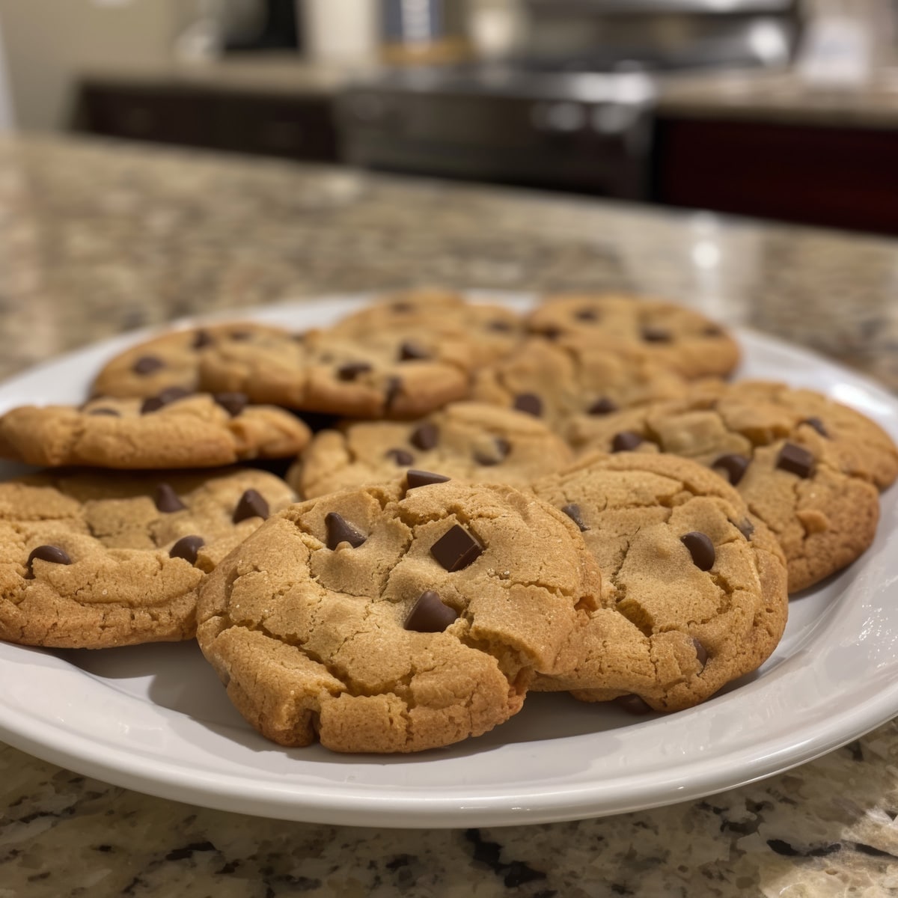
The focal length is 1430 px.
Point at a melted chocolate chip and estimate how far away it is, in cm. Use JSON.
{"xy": [456, 548], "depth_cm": 28.5}
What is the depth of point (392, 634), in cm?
27.4
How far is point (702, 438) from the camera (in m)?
0.356
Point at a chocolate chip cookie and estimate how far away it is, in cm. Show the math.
Pixel: (396, 612)
Edge pixels: (205, 652), (596, 569)
Apparent span = √((596 − 205)² + (652 − 569)²) = 400 px
Physical span ≈ 7.8 cm
Depth = focal length × physical span ÷ apparent span = 1430 × 7.8 ÷ 400 = 27.9 cm
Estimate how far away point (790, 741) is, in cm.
25.3
